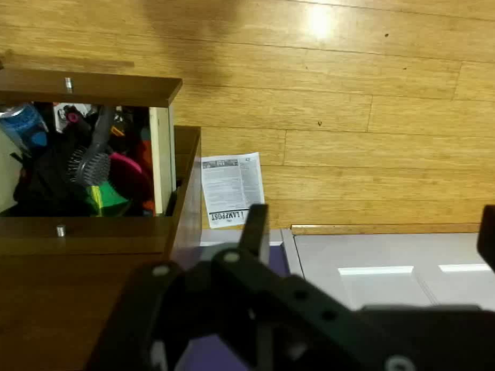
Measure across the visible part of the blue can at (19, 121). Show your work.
Real size ≈ 7.1 cm
Edge pixels: (5, 133), (35, 108)
Size in pixels = √((35 - 5)² + (133 - 108)²) = 39 px
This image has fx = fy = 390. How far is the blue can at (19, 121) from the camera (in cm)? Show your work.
Distance from the camera = focal length × real size / size in pixels = 390 × 7.1 / 39 = 71.0 cm
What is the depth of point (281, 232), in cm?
151.0
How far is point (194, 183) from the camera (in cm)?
108.2
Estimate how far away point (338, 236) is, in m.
1.569
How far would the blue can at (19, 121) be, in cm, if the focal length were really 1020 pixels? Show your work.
Distance from the camera = focal length × real size / size in pixels = 1020 × 7.1 / 39 = 185.7 cm
